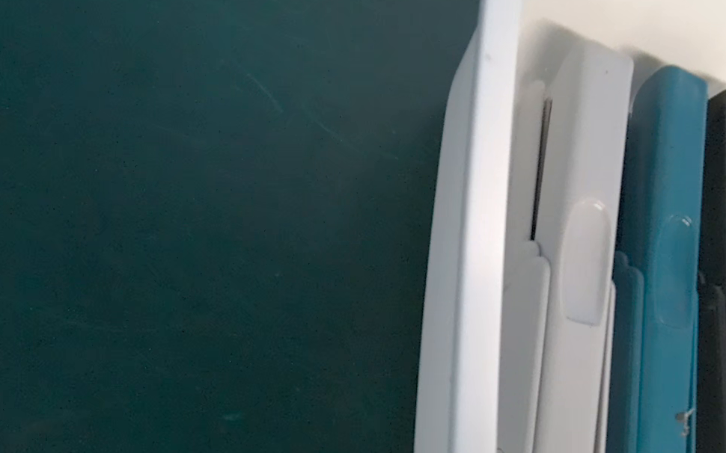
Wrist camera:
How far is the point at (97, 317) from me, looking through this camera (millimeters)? 147 millimeters.
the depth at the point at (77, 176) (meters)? I'd say 0.154 meters.
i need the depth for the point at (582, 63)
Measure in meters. Roughly 0.138 meters.
